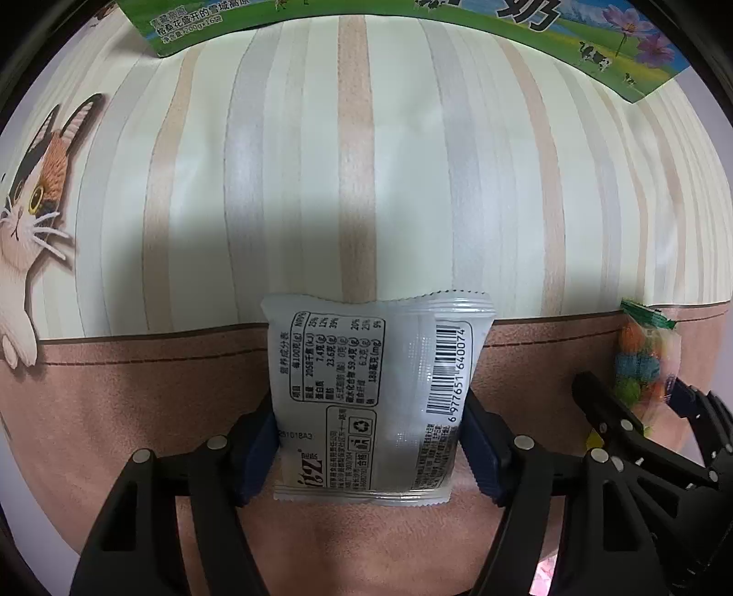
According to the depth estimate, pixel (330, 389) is 8.2 centimeters from the camera.
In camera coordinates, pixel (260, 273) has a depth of 10.5 centimeters.
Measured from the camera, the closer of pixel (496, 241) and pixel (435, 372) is pixel (435, 372).
